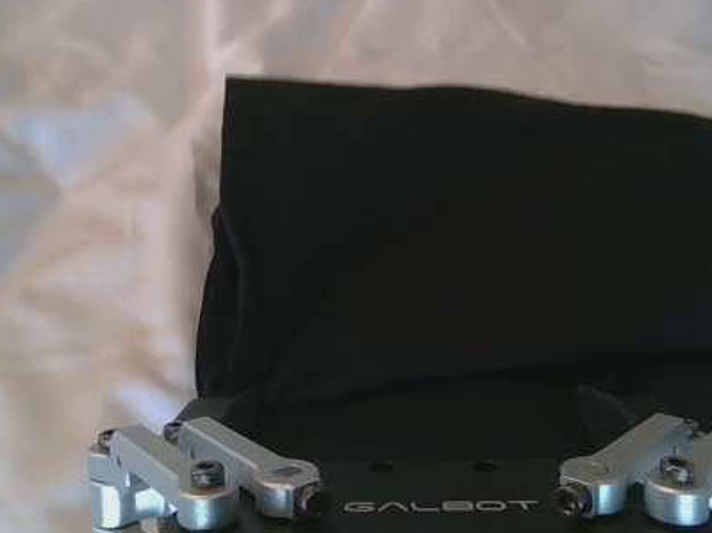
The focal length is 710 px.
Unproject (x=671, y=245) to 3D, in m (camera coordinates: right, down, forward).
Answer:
(0.127, -0.009, 0.277)

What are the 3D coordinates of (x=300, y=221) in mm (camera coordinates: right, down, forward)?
(-21, -17, 272)

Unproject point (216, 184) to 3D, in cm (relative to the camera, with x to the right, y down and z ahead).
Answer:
(-6.2, -3.7, 31.5)

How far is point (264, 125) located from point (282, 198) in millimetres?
51

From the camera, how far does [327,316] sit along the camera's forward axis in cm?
25.0

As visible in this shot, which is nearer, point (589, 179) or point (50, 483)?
point (50, 483)

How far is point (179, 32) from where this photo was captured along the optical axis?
448mm

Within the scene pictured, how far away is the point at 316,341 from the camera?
0.807 feet

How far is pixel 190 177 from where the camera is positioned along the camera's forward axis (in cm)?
32.0

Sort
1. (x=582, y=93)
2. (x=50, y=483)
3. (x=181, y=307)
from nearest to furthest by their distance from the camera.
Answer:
(x=50, y=483)
(x=181, y=307)
(x=582, y=93)

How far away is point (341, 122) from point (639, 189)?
0.441 feet

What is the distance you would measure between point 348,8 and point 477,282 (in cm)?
30.3

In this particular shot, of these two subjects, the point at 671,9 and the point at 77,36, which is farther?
the point at 671,9

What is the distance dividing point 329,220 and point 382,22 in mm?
255

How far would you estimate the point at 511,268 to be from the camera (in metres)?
0.268

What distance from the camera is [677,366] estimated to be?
0.821ft

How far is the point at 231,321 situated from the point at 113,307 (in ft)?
0.168

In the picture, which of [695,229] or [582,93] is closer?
[695,229]

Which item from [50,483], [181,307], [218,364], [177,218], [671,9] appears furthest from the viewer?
[671,9]

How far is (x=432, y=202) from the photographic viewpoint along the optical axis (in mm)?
288

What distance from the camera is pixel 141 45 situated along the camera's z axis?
42.9 centimetres

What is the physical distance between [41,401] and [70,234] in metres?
0.085

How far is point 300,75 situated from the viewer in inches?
15.72
